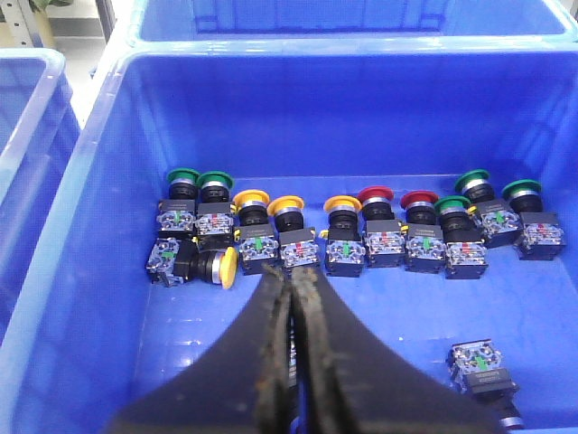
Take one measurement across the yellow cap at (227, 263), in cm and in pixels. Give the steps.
True size ~ 3.7 cm
Endpoints: (225, 288), (230, 247)
Size in pixels = sqrt((230 - 225)**2 + (288 - 247)**2) = 41 px
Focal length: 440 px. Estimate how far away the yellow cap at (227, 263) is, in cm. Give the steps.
Depth = focal length * true size / size in pixels = 440 * 3.7 / 41 = 39.7 cm
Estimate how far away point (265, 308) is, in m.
0.089
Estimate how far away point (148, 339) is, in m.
0.378
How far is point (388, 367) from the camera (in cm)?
6.8
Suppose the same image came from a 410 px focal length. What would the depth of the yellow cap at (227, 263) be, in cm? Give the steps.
Depth = focal length * true size / size in pixels = 410 * 3.7 / 41 = 37.0 cm
